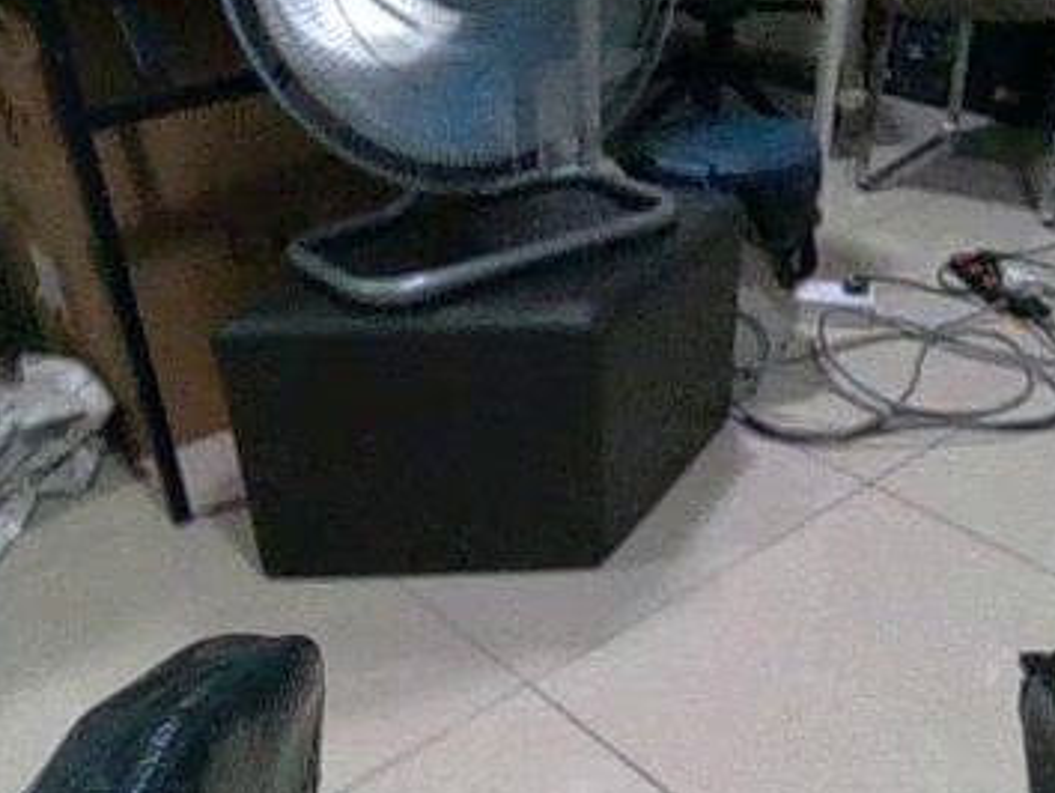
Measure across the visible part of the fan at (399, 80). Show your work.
Real size ≈ 37.0 cm
Opposite edges: (263, 80), (648, 80)
Size in pixels = 648 - 263 = 385 px
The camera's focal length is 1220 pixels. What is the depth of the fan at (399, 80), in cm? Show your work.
Depth = focal length * real size / size in pixels = 1220 * 37.0 / 385 = 117.2 cm
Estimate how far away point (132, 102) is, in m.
1.15
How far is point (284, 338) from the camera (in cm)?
110.8
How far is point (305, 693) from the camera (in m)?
0.11
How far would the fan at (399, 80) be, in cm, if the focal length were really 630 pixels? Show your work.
Depth = focal length * real size / size in pixels = 630 * 37.0 / 385 = 60.5 cm
